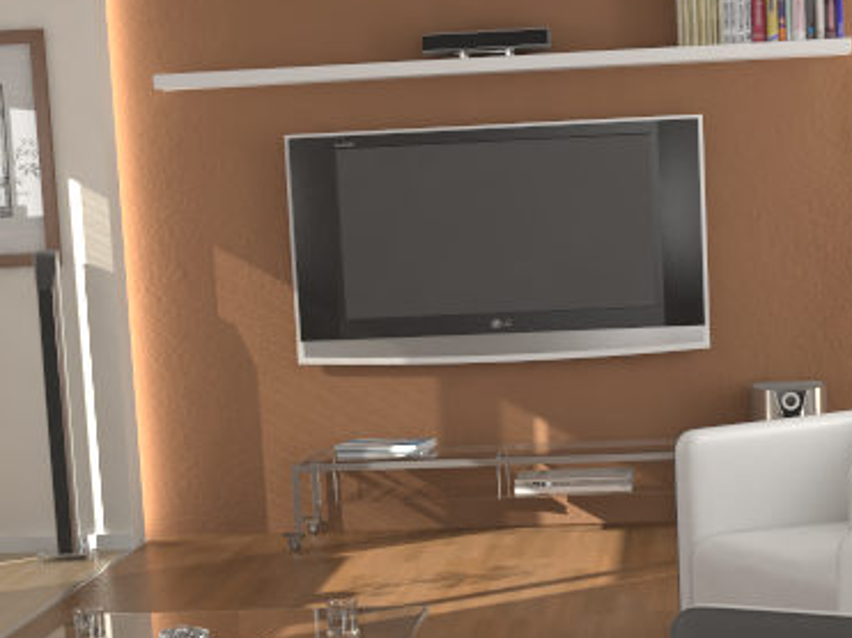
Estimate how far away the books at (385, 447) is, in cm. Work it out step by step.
Edges: (333, 449), (436, 447)
Real size ≈ 39.4 cm
Size in pixels = sqrt((436 - 333)^2 + (449 - 447)^2) = 103 px
Focal length ≈ 2040 px
Distance from the camera = focal length * real size / size in pixels = 2040 * 39.4 / 103 = 780.3 cm
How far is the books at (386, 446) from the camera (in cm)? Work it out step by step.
Edges: (333, 449), (436, 447)
Real size ≈ 39.3 cm
Size in pixels = sqrt((436 - 333)^2 + (449 - 447)^2) = 103 px
Distance from the camera = focal length * real size / size in pixels = 2040 * 39.3 / 103 = 778.4 cm
